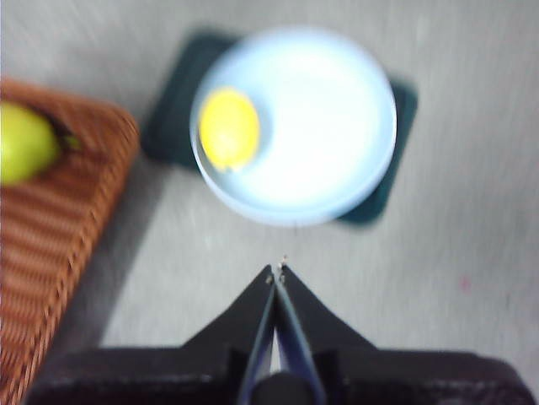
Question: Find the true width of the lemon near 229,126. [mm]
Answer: Side to side, the width of the lemon near 229,126 is about 55 millimeters.

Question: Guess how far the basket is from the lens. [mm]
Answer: The camera is separated from the basket by 384 millimeters.

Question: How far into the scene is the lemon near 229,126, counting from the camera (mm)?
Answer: In camera coordinates, the lemon near 229,126 has a depth of 341 millimeters.

